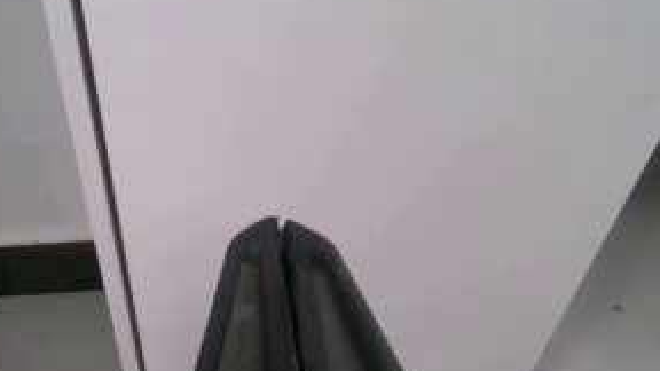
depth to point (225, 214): 0.36 metres
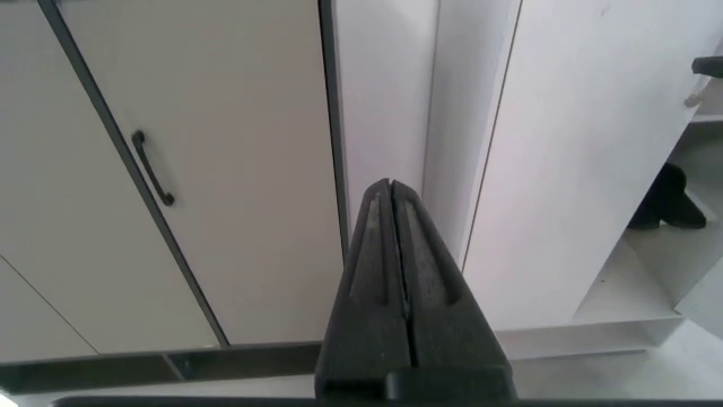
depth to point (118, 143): 0.40 metres
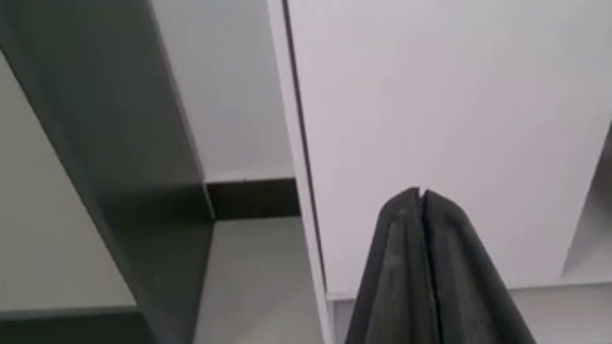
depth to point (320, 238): 0.55 metres
